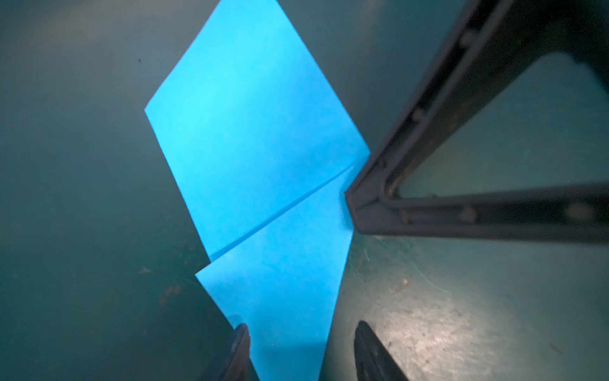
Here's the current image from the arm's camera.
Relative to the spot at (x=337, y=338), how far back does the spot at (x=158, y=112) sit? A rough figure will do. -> The gap is 0.04m.
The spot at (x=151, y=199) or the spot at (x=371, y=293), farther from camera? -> The spot at (x=151, y=199) is deeper.
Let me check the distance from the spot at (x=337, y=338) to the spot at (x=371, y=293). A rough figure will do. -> Close to 0.03m.
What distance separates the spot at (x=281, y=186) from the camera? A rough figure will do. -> Close to 0.13m.
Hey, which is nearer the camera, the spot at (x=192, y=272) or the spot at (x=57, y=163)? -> Going with the spot at (x=192, y=272).
